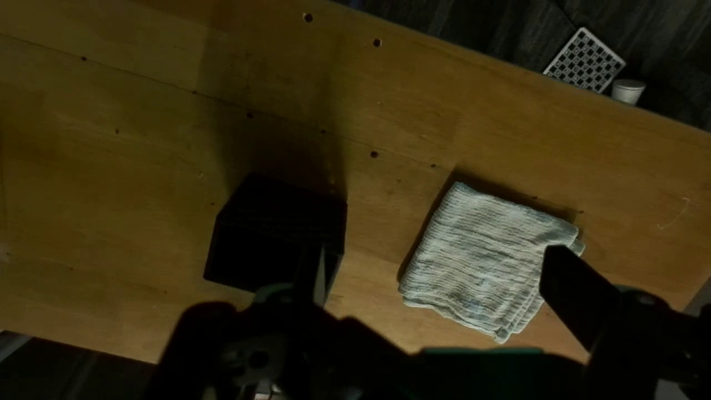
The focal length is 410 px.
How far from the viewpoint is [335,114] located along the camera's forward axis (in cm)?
49.5

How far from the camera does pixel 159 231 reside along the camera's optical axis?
564 mm

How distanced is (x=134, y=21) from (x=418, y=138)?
35.0 centimetres

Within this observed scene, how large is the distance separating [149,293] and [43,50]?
1.128ft

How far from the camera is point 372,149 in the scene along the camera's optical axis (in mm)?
512

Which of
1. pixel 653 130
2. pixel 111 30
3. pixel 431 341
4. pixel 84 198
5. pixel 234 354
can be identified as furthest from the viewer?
pixel 431 341

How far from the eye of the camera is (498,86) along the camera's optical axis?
481 mm

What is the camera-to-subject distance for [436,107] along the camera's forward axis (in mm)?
490

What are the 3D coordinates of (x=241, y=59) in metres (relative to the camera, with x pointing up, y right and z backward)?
(0.165, -0.134, -0.471)

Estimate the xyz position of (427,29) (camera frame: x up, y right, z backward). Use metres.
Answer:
(0.540, 0.218, -1.271)

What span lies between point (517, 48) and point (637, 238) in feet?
2.989

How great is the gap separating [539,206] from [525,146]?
0.089 m

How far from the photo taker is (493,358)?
94 millimetres

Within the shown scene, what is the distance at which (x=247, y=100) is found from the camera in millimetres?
489

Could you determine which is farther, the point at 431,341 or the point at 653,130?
the point at 431,341

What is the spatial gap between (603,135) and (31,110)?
701mm

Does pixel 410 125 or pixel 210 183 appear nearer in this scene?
pixel 410 125

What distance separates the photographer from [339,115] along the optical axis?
0.496 metres

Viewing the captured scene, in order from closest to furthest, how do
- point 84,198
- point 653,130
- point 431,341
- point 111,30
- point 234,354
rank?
1. point 234,354
2. point 111,30
3. point 653,130
4. point 84,198
5. point 431,341

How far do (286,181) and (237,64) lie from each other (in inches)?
5.98

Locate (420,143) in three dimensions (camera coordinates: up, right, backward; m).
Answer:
(0.073, 0.078, -0.509)

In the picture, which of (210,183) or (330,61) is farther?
(210,183)

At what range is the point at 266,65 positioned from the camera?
0.473m
